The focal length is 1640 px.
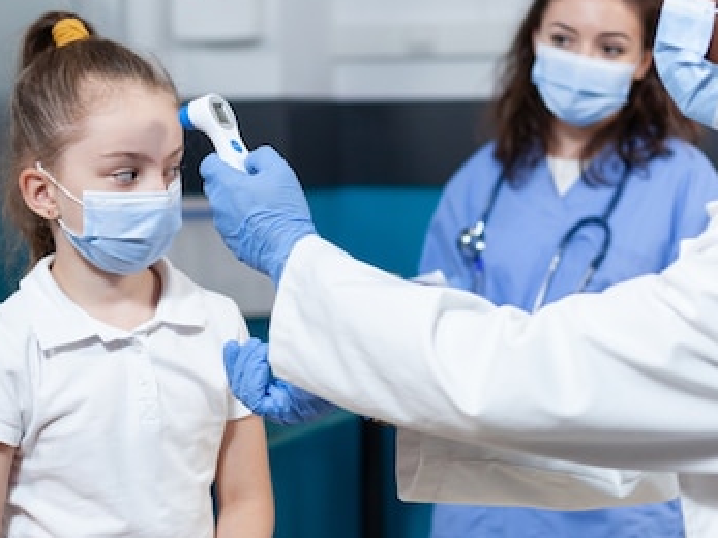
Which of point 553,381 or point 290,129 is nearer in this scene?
point 553,381

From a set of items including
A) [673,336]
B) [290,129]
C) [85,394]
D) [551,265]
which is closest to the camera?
[673,336]

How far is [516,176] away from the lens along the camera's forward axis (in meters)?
2.41

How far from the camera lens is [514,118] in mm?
2464

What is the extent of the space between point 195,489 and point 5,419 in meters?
0.20

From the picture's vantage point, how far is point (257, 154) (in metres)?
1.47

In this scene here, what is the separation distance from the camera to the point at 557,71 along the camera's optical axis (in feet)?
7.69

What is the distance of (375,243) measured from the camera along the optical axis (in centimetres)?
357

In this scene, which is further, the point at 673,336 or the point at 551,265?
the point at 551,265

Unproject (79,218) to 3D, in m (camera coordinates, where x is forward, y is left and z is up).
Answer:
(1.59, 0.27, 0.05)

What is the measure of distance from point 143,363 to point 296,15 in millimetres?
1949

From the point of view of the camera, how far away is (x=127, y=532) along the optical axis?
1.53 metres

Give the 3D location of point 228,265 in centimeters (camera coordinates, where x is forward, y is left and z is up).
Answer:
(289, 23, 1)

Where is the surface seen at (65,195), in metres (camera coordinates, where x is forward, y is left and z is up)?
(1.61, 0.29, 0.07)

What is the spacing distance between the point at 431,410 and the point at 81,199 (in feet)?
1.53

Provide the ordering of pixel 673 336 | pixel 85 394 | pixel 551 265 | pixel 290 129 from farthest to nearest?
pixel 290 129 → pixel 551 265 → pixel 85 394 → pixel 673 336

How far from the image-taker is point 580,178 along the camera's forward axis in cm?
237

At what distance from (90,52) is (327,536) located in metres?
2.10

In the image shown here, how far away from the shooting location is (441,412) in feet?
4.26

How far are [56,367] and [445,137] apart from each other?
203cm

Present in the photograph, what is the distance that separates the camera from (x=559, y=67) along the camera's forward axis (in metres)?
2.34

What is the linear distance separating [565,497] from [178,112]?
1.73 ft
